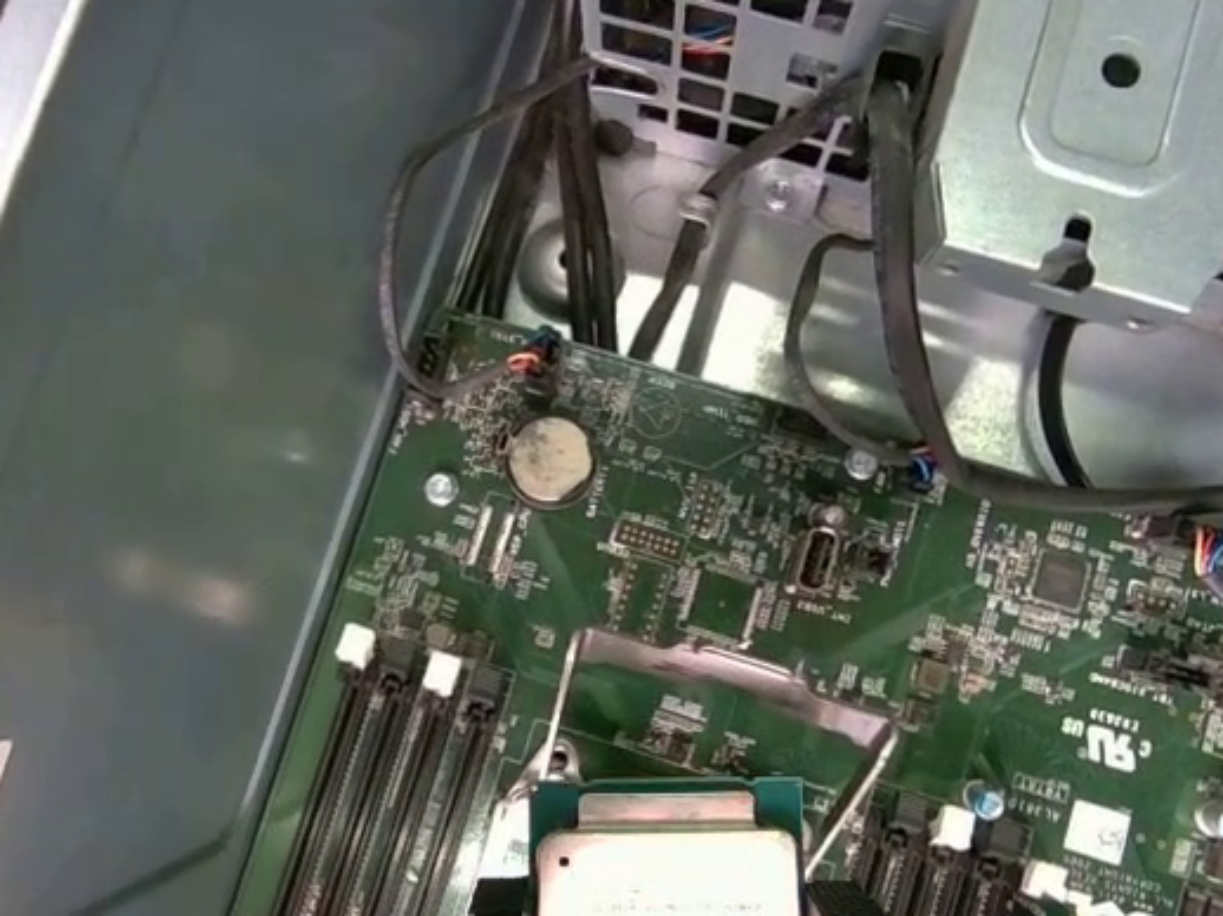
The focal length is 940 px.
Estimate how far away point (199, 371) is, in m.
0.141
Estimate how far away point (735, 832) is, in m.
0.152
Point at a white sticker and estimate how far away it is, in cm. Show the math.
Pixel: (1099, 832)
Opposite edges: (1068, 825), (1127, 840)
Span in the image = √((1127 - 1068)² + (840 - 825)²) = 61 px
Real span ≈ 1.4 cm
Distance = focal length × real span / span in the image = 940 × 1.4 / 61 = 21.6 cm
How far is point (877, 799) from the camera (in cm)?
21.4
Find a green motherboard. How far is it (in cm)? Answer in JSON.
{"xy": [1051, 657], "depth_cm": 21.6}
